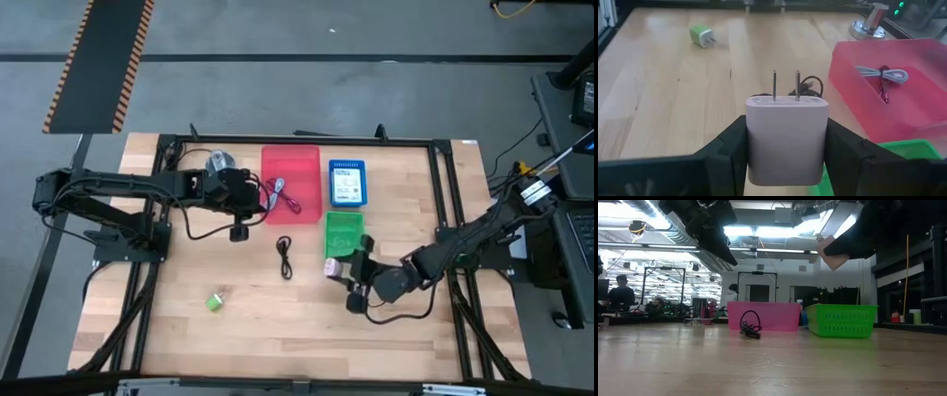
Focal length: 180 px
### Quick sanity check: the surface at <859, 82> more than 0.41 metres out from the camera? Answer in JSON.
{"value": false}

### Quick sanity check: the surface at <880, 92> more than 0.2 metres out from the camera? Answer in JSON.
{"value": true}

### Quick sanity check: the pale pink wall charger @ <786, 136> more than 0.04 metres out from the camera? Answer in JSON.
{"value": true}

### Quick sanity check: the surface at <917, 85> more than 0.2 metres out from the camera? Answer in JSON.
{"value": true}

### Quick sanity check: the surface at <658, 36> more than 0.19 metres out from the camera? Answer in JSON.
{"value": true}

